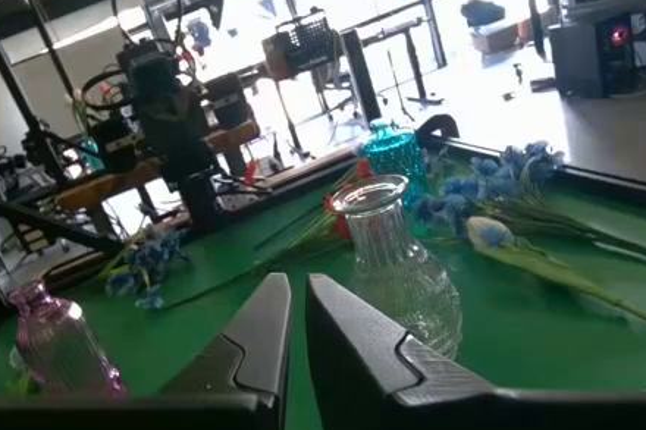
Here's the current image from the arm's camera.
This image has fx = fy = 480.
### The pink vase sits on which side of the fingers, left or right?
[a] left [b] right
a

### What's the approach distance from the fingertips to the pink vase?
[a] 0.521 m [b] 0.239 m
b

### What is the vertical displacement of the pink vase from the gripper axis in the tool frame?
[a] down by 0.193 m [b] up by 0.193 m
a

